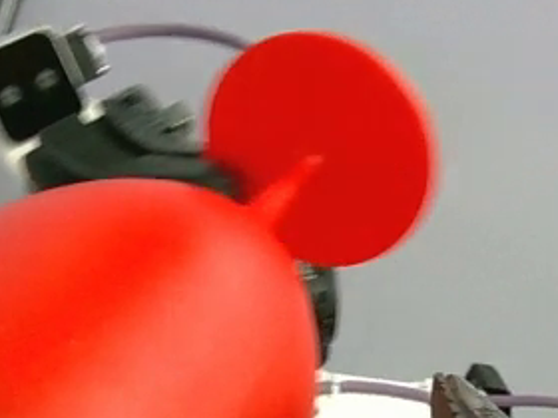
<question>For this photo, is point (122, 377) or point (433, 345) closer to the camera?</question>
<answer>Point (122, 377)</answer>
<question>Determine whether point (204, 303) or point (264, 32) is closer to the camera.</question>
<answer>Point (204, 303)</answer>
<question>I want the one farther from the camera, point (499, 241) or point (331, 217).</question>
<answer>Point (499, 241)</answer>
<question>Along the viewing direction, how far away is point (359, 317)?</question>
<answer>92.2 centimeters</answer>
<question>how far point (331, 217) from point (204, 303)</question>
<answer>12.0 centimeters</answer>
